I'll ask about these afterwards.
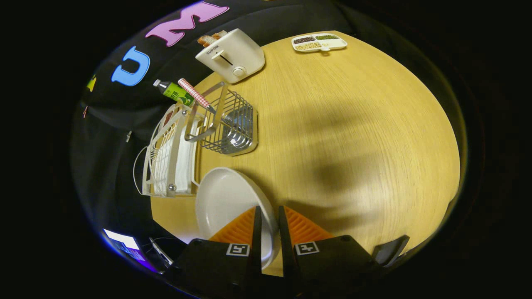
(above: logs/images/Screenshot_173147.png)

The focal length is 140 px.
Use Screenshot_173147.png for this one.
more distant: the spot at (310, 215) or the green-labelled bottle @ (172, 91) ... the green-labelled bottle @ (172, 91)
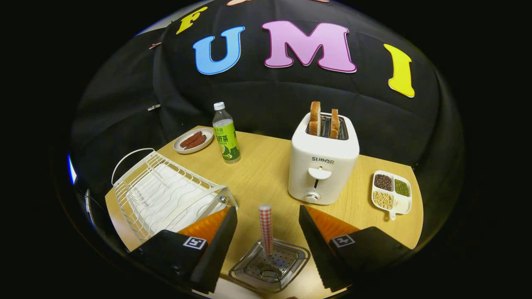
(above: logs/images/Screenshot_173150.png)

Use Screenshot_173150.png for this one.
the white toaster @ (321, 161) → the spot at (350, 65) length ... 0.45 meters
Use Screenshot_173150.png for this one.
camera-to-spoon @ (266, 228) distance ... 0.14 meters
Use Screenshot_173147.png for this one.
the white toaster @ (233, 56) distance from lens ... 0.23 meters
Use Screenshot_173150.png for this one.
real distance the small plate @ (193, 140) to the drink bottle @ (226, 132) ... 0.28 meters
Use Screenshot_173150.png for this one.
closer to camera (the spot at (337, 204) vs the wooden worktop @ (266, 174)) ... the spot at (337, 204)
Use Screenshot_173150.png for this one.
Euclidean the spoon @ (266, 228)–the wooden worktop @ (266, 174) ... 0.25 meters
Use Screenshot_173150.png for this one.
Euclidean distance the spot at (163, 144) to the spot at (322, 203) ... 1.14 meters
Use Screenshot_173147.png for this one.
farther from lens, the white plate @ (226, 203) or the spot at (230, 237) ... the white plate @ (226, 203)
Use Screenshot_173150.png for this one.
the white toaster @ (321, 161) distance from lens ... 0.21 meters
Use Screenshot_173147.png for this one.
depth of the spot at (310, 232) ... 0.09 meters
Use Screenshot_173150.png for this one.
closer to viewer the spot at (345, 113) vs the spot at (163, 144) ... the spot at (345, 113)
